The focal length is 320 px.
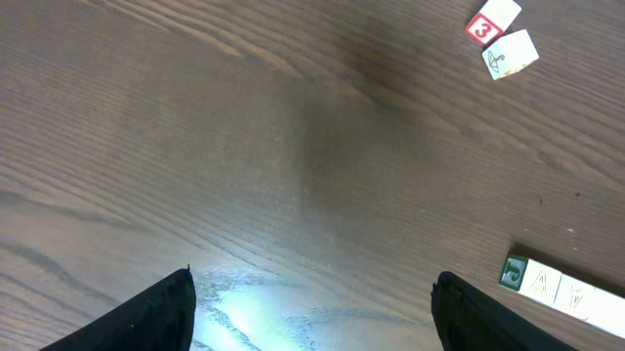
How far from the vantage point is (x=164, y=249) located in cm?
28.3

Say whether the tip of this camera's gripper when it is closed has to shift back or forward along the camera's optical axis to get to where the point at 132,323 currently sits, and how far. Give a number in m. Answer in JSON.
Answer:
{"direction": "back", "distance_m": 0.031}

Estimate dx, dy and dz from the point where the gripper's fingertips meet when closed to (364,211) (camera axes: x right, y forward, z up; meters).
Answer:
(0.047, 0.199, 0.002)

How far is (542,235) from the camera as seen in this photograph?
0.298 m

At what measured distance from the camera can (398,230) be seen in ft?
0.962

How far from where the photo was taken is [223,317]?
278mm

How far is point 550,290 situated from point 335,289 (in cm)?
18.0

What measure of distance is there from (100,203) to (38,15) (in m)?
0.196

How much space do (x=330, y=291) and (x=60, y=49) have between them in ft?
1.128

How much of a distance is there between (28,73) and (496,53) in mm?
443

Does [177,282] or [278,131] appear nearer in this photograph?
[177,282]

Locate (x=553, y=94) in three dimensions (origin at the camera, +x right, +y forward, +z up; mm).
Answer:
(240, 316, 83)

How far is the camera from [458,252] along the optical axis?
0.961 feet

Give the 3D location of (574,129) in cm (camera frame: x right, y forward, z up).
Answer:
(25.9, 31.2, 4.7)

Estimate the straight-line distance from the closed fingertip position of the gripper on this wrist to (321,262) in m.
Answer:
0.197

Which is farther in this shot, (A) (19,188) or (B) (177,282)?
(A) (19,188)

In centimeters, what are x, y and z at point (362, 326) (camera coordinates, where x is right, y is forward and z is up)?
(4.3, 28.2, -13.4)

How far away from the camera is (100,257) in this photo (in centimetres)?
28.0

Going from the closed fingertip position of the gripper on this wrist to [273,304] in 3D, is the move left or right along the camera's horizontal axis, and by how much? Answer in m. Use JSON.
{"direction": "left", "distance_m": 0.035}

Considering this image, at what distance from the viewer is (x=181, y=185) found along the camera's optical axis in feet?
0.952

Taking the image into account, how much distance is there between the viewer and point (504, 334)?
0.062 metres

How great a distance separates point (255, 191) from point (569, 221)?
0.301m

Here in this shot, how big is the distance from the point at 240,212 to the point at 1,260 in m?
0.212

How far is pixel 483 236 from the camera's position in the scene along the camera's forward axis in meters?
0.295
